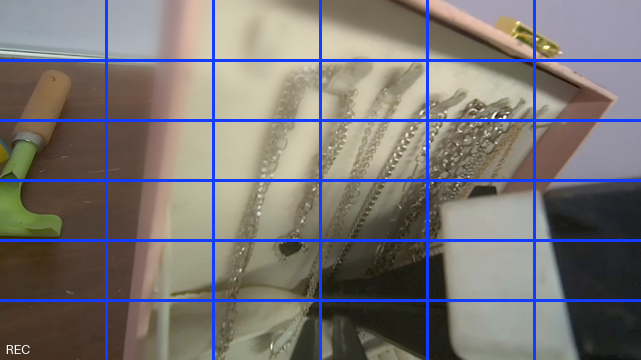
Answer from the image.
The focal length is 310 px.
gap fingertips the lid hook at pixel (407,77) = 77 millimetres
